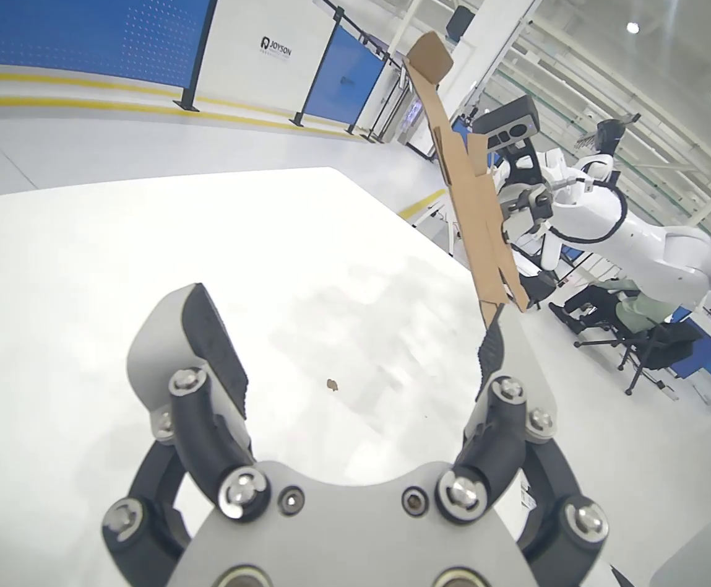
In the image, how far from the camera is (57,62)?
1344 millimetres

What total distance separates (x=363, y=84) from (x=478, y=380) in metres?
4.28

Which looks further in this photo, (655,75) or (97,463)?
(655,75)

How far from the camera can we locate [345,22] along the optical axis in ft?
10.04

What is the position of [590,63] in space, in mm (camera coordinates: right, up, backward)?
(3503, 3443, -4069)

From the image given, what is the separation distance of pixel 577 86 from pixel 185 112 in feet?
18.68

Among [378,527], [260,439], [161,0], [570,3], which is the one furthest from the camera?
[570,3]

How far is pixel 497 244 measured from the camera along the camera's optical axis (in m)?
0.28

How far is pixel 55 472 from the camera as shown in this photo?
0.497ft

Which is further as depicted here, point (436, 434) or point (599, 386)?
point (599, 386)

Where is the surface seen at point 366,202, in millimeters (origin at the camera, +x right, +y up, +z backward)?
(27, 223, -725)

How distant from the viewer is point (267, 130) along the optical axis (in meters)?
2.64

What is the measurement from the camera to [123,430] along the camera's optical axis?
7.21 inches

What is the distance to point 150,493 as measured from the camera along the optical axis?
0.224 feet

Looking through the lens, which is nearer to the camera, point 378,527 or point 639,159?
point 378,527

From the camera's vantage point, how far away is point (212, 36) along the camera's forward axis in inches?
74.93

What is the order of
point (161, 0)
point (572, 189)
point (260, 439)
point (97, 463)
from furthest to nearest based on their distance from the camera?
point (161, 0)
point (572, 189)
point (260, 439)
point (97, 463)

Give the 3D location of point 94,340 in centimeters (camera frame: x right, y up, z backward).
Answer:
(-19.5, -3.5, -21.1)

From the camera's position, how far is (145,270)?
27.6 centimetres

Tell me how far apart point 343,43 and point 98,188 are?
3588 millimetres

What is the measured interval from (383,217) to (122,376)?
0.62 m

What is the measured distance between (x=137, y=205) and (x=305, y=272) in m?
0.21

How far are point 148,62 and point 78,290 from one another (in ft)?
7.51
